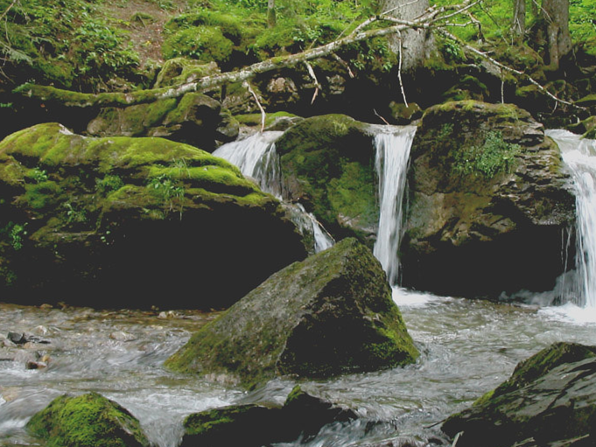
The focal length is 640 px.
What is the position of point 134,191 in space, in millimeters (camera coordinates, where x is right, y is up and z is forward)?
(-2069, 413, 8219)

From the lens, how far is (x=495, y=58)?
51.4ft

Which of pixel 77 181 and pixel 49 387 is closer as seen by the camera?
pixel 49 387

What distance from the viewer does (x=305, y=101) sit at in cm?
1359

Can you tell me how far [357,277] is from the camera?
5802 millimetres

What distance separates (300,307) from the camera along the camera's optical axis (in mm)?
5507

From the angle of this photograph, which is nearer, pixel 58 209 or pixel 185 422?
pixel 185 422

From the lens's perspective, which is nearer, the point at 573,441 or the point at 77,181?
the point at 573,441

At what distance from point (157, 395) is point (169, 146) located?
4.57 m

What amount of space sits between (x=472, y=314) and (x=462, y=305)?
532 mm

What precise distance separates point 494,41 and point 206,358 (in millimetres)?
14155

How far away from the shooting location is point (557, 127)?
14.2 meters

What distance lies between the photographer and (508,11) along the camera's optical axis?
61.8ft

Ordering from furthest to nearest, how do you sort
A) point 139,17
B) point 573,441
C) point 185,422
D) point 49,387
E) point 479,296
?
point 139,17, point 479,296, point 49,387, point 185,422, point 573,441

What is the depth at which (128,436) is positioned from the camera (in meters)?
3.80

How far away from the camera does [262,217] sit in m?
8.35

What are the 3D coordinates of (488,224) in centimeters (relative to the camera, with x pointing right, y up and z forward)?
(271, -1, 906)

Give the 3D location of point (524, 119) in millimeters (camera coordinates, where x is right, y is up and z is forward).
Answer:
(3508, 1611, 9813)

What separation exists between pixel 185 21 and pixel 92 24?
8.37 ft

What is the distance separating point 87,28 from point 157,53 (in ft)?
5.54

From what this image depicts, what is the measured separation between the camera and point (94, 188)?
8.50 meters

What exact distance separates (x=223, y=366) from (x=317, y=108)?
9049mm

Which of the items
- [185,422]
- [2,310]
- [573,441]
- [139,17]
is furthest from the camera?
[139,17]
